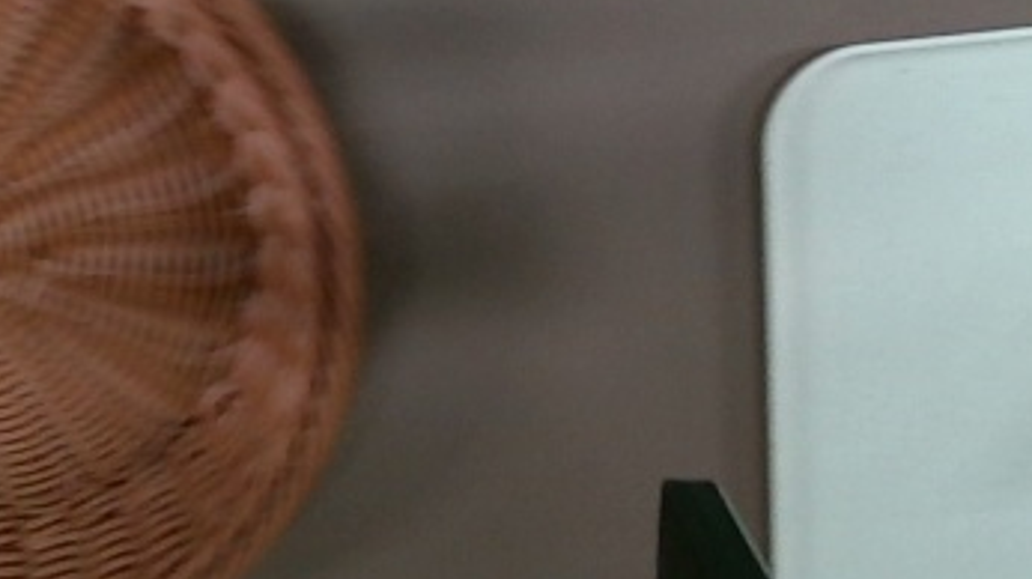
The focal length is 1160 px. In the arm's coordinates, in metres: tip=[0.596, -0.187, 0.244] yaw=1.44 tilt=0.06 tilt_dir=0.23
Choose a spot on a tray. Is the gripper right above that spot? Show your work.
Tray: pixel (973, 347)
Spot straight below the gripper: (360, 123)
Error right in the picture ~ 0.224 m
Error up in the picture ~ -0.088 m
Picture right, in the arm's axes = (cos(yaw), sin(yaw)) = (cos(1.44), sin(1.44)) = (0.130, 0.991)
Picture up, in the arm's axes = (-sin(yaw), cos(yaw)) = (-0.991, 0.130)
Move = error right * picture right + error up * picture up = 0.224 * (0.130, 0.991) + (-0.088) * (-0.991, 0.130) = (0.116, 0.211) m
Target = tip + move = (0.596, -0.187) + (0.116, 0.211) = (0.712, 0.024) m
Distance to move = sqrt(0.116**2 + 0.211**2) = 0.241 m
Lined up (within 0.02 m)? 0.241 >= 0.02, so no
